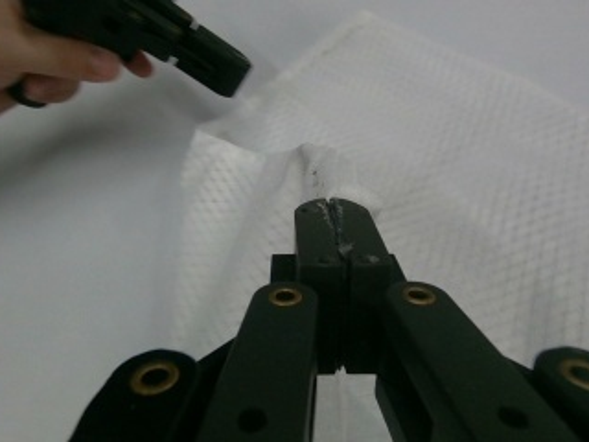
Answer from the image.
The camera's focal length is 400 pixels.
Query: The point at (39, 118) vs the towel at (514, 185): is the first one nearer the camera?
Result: No.
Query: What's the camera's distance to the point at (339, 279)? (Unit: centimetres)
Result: 8.2 cm, roughly.
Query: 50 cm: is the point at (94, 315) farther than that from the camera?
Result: No.
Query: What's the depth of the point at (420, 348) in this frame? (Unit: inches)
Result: Roughly 2.4 in.
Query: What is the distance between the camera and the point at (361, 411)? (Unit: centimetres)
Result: It's roughly 17.1 cm from the lens.
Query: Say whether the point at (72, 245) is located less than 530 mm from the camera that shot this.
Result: Yes.
